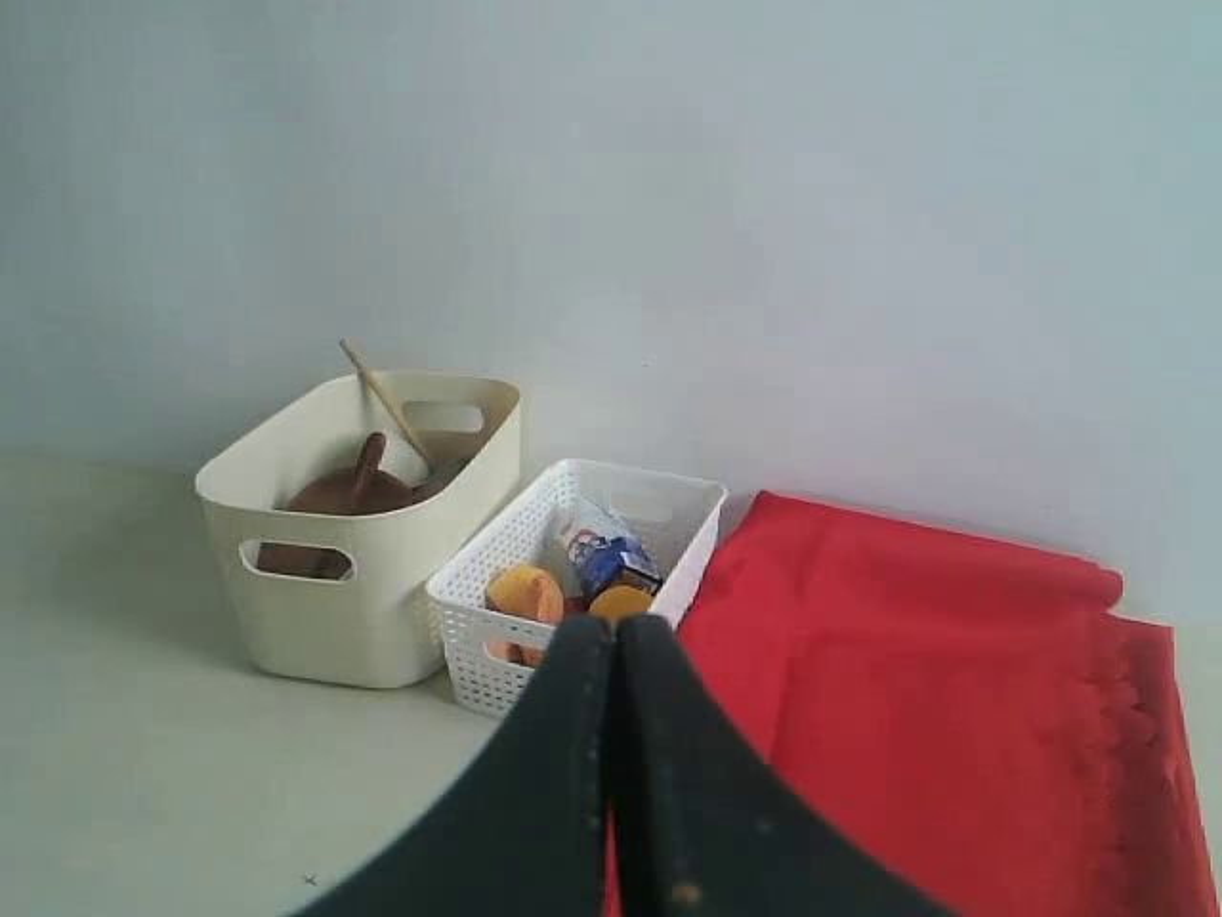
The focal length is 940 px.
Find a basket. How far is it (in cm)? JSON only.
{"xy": [363, 629], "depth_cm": 62.4}
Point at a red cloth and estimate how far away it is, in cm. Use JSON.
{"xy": [944, 686], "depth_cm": 62.5}
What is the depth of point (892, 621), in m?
0.678
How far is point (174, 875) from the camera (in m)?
0.517
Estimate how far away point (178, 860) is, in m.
0.528
